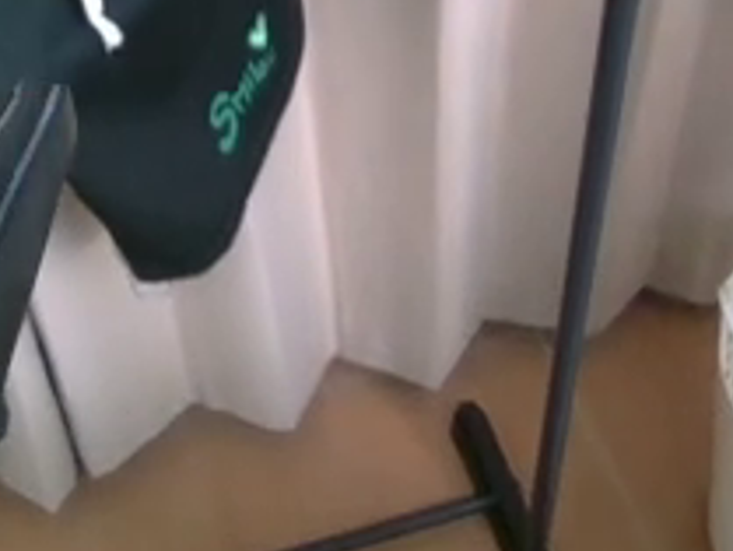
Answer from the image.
does the camera sit more than 2ft from the point at (443, 289)
A. Yes B. No
A.
does the camera sit more than 7ft from the point at (597, 321)
A. Yes B. No
B.
does the camera sit more than 11ft from the point at (450, 384)
A. Yes B. No
B.
does the camera sit more than 10ft from the point at (636, 271)
A. Yes B. No
B.
does the camera sit more than 2.2ft from the point at (461, 110)
A. No B. Yes
B.
does the camera sit more than 2ft from the point at (313, 282)
A. Yes B. No
A.
